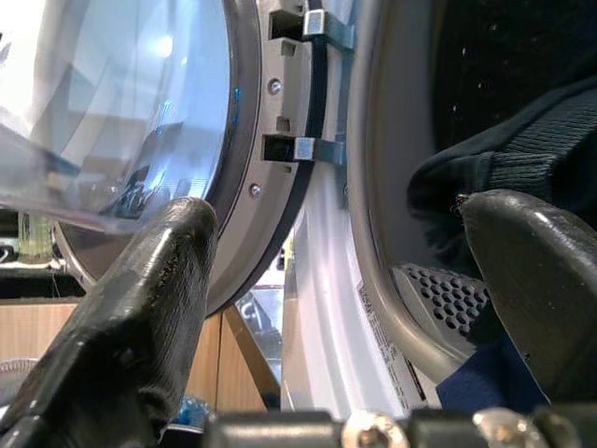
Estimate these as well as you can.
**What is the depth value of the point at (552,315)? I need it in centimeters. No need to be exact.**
The distance from the camera to the point at (552,315) is 7 cm.

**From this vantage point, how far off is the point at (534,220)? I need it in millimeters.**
The camera is separated from the point at (534,220) by 75 mm.

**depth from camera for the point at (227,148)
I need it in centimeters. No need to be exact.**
Along the camera's viewing axis, the point at (227,148) is 29 cm out.

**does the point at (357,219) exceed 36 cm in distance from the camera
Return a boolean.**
false

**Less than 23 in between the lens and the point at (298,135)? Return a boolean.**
true

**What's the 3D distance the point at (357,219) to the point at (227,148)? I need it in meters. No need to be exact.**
From the point at (357,219) to the point at (227,148) it is 0.11 m.

